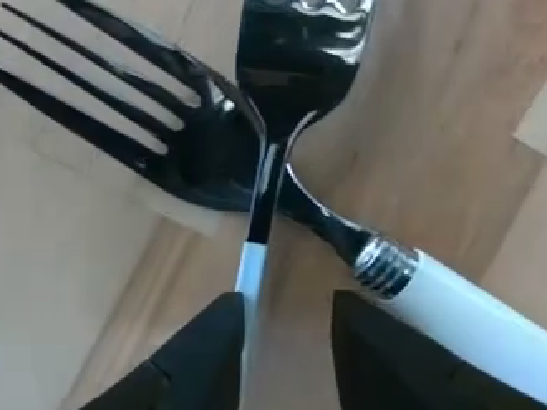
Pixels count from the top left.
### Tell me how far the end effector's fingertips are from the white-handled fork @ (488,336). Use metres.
The separation between the fingertips and the white-handled fork @ (488,336) measures 0.038 metres.

